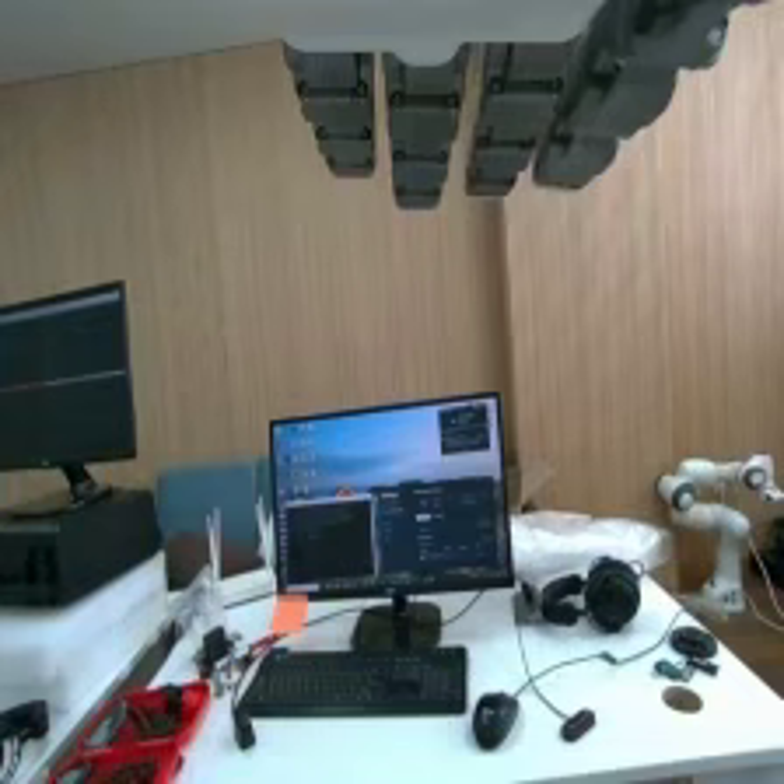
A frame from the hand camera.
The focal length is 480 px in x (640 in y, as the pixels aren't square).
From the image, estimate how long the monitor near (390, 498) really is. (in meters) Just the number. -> 0.537
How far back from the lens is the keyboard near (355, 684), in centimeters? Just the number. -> 93.2
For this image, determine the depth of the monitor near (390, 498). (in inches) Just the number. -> 43.0
